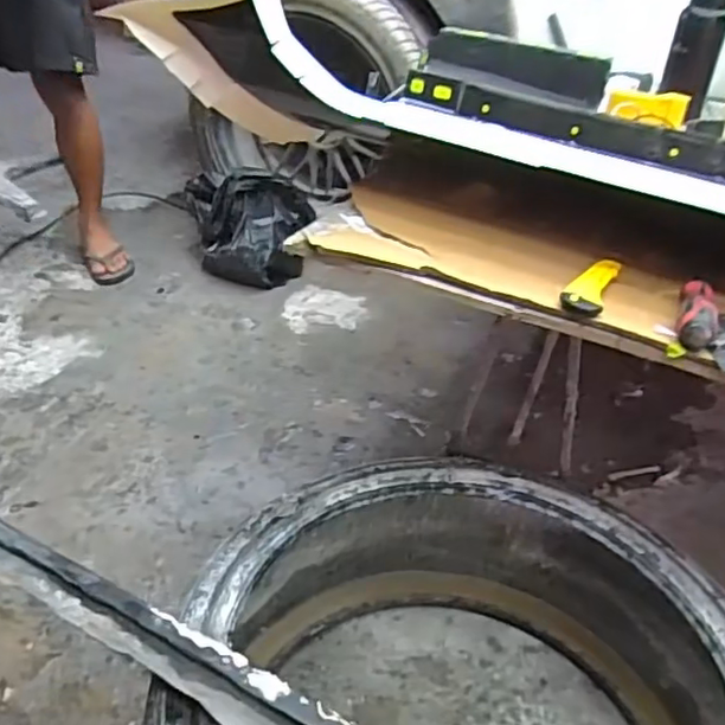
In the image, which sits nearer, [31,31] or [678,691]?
[678,691]

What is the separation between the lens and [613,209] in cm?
84.3

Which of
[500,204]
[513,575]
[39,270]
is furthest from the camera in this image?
[39,270]

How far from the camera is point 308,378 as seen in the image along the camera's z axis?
1.478 m

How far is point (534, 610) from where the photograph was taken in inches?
38.98

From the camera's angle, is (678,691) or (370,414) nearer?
(678,691)

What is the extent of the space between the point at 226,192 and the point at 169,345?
18.02 inches

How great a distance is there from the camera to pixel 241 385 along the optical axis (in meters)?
1.439

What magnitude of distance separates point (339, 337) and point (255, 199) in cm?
42.8

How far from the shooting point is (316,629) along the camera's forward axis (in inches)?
38.05

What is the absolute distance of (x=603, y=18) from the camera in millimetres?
1522

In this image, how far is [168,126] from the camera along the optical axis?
2479mm

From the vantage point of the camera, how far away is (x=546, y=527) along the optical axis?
0.978 meters

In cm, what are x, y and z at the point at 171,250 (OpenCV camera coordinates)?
(-52.3, -30.6, 195.0)

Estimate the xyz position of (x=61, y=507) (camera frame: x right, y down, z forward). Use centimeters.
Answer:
(-48.3, 23.3, 114.3)

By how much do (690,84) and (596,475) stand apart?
0.735 metres

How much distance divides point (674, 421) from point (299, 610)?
0.891 m

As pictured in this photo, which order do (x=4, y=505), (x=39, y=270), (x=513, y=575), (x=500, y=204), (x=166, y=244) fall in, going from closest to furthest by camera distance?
(x=500, y=204)
(x=513, y=575)
(x=4, y=505)
(x=39, y=270)
(x=166, y=244)

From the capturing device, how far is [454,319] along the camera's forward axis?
171.4 cm

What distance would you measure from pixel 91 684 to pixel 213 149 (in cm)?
141.1

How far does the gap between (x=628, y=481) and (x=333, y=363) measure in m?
0.631

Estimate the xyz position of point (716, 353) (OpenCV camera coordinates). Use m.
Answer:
(0.307, -0.008, 0.619)

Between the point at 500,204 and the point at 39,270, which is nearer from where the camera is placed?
the point at 500,204
